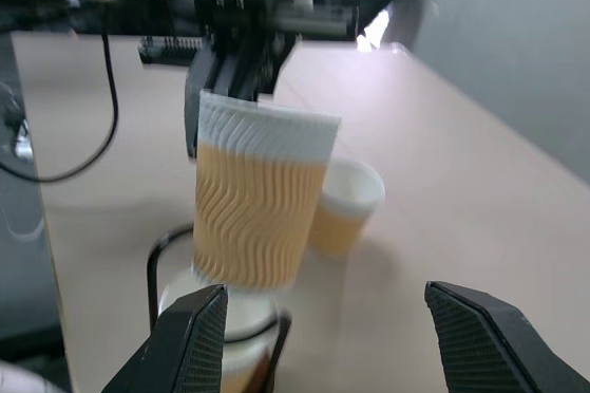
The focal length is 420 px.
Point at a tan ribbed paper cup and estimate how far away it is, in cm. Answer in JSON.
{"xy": [264, 155], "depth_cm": 17.6}
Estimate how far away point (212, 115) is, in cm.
17.4
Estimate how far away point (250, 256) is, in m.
0.20
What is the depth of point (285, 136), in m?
0.17
